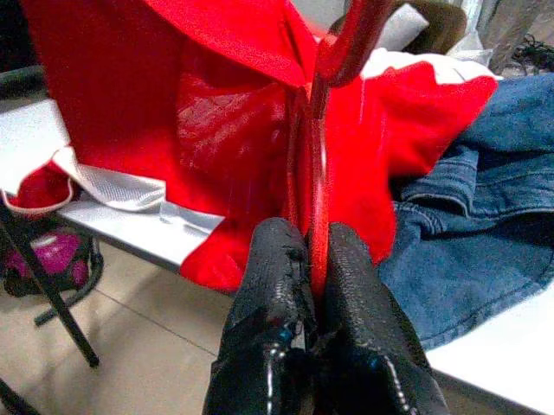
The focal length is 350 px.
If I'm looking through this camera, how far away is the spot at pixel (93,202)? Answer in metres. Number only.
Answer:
0.386
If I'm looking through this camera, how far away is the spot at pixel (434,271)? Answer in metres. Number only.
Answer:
0.258
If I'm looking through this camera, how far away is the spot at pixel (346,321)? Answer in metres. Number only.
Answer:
0.058
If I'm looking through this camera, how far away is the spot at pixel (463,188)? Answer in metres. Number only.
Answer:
0.263
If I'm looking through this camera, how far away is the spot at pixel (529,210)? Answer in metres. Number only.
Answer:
0.253
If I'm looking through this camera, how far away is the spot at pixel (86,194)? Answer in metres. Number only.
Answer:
0.399
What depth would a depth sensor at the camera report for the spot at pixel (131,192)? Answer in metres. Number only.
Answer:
0.383
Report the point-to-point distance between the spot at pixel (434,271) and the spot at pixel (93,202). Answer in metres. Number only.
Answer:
0.349
